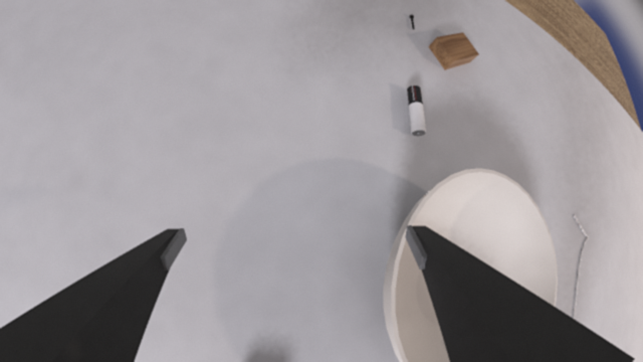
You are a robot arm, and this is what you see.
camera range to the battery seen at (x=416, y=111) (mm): 275
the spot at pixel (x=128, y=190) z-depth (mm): 201
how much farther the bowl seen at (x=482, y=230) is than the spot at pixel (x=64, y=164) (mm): 71
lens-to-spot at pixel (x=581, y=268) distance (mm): 314
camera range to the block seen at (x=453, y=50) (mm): 310
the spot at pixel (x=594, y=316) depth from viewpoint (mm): 304
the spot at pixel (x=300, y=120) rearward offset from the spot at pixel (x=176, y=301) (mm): 64
